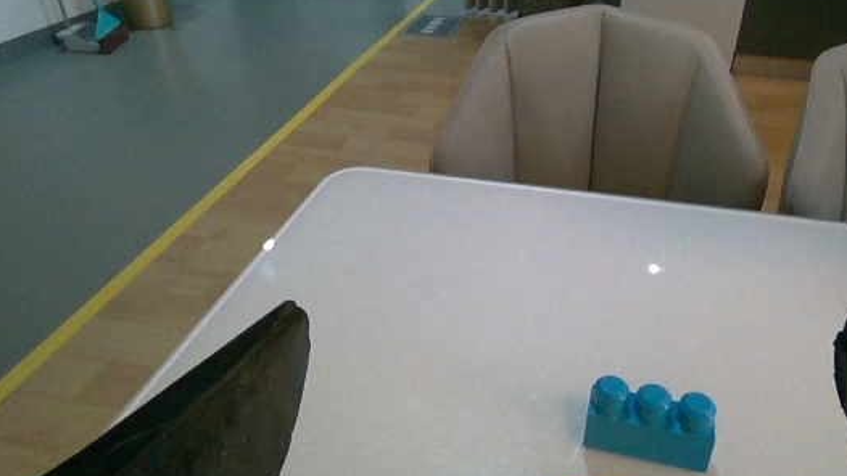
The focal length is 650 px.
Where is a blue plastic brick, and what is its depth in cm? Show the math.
Pixel: (641, 425)
Edge pixels: (589, 410), (714, 434)
Size in the image = sqrt((714 - 589)^2 + (434 - 410)^2) = 127 px
Actual size: about 9.0 cm
Distance from the camera = focal length * actual size / size in the image = 650 * 9.0 / 127 = 46.1 cm
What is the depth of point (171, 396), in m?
0.076
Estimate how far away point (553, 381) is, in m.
0.558
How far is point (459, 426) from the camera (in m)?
0.514
